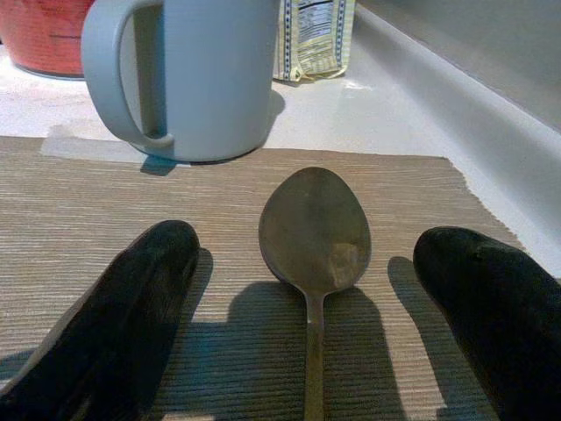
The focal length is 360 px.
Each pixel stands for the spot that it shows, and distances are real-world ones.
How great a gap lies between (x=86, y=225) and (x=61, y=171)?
0.137ft

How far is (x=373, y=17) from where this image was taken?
0.357 meters

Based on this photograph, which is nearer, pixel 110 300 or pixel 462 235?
pixel 110 300

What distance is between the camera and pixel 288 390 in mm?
91

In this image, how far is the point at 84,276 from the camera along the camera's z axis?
0.111 m

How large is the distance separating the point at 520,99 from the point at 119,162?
20.4cm

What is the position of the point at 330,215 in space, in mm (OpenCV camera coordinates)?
(20, 3, 139)

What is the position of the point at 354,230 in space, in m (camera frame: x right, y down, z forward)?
(0.028, 0.009, 0.136)

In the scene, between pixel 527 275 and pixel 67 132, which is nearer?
pixel 527 275

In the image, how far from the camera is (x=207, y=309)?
107 millimetres

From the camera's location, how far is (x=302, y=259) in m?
0.123

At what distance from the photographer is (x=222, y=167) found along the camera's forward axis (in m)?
0.168

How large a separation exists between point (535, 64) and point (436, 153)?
0.062m

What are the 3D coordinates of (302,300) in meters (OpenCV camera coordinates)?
(0.007, 0.030, 0.113)

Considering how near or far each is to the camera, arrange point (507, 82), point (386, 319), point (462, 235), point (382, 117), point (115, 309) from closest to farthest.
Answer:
point (115, 309), point (462, 235), point (386, 319), point (507, 82), point (382, 117)

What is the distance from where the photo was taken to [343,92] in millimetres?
275

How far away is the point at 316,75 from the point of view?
29.1cm

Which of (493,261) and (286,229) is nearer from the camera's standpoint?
(493,261)

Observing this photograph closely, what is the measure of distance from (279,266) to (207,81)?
0.263 feet

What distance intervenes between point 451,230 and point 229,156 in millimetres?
109

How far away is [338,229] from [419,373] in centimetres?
5.5

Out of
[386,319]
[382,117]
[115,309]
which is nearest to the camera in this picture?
[115,309]

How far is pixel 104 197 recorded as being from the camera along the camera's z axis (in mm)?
143
